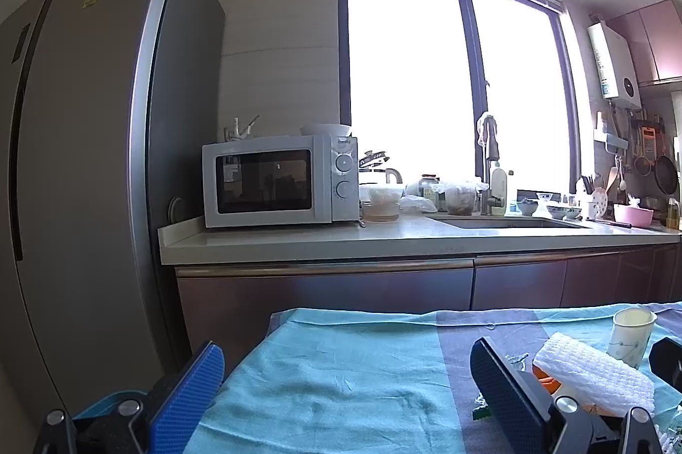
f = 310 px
distance from the microwave near column 281, row 179 to the white tissue near column 571, row 354 ... 79.8 centimetres.
shallower of the white tissue near column 571, row 354 and the microwave ... The white tissue.
width of the microwave in scene ... 25.1 centimetres.
